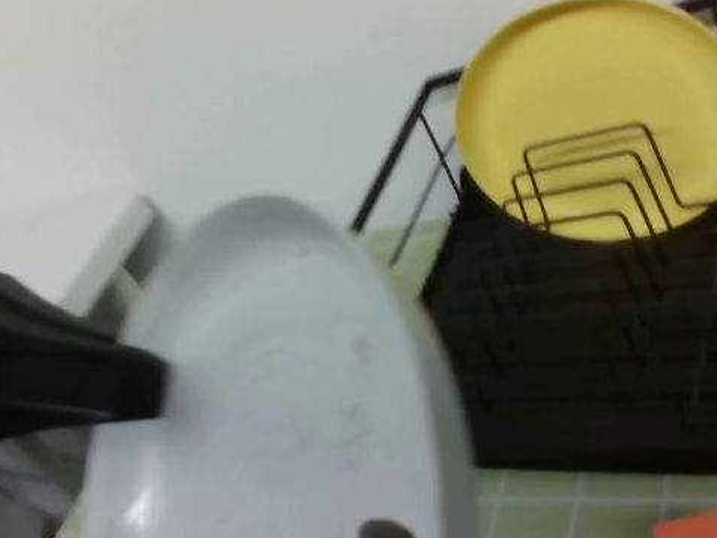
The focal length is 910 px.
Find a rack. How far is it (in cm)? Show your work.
Location: (594, 352)
Edges: (545, 140), (545, 468)
Span in pixels = 468 - 140 = 328 px
True span ≈ 22.4 cm
Distance from the camera = focal length * true span / span in pixels = 910 * 22.4 / 328 = 62.1 cm
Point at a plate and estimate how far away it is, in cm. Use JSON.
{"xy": [586, 63], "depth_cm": 58.3}
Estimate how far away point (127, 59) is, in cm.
85.1
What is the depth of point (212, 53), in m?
0.808
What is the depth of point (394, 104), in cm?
77.7
